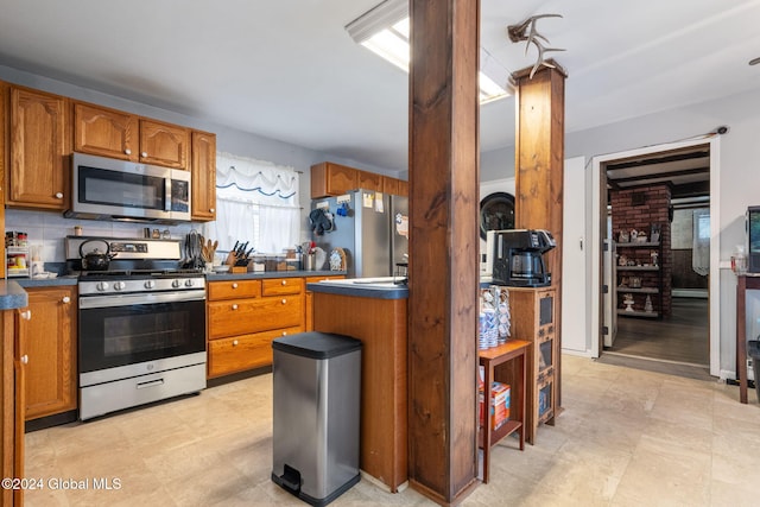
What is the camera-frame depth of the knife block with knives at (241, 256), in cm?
353.5
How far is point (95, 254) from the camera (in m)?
2.680
